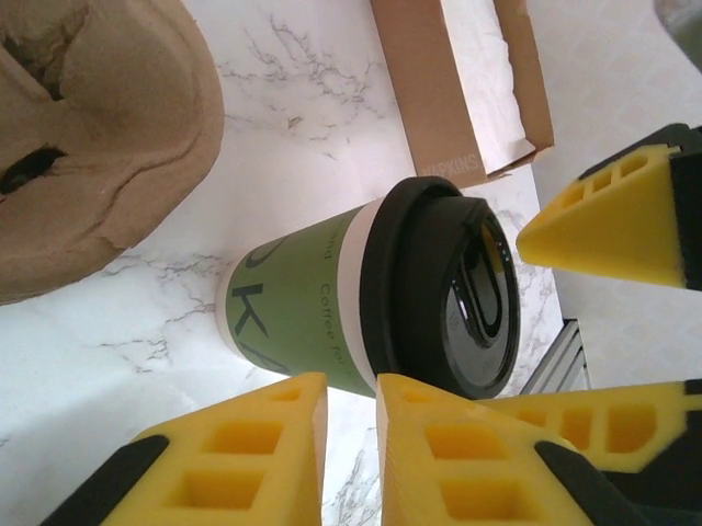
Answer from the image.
Guess how far the surface at [312, 444] is from the lens.
a. 4.9 inches b. 2.7 inches
b.
Guess how far the surface at [566, 149] is from the lens.
a. 23.9 inches b. 10.2 inches c. 15.6 inches
a.
Guess how far the surface at [343, 368] is from the lens.
a. 8.4 inches b. 5.6 inches c. 12.7 inches
b.
Guess how far the surface at [688, 319] is from the lens.
a. 22.5 inches b. 10.6 inches
a.
Guess how far the surface at [65, 376] is from the lens.
a. 6.3 inches b. 2.9 inches c. 4.3 inches
a.
Guess how far the surface at [478, 220] is from the lens.
a. 5.3 inches b. 3.3 inches
a.
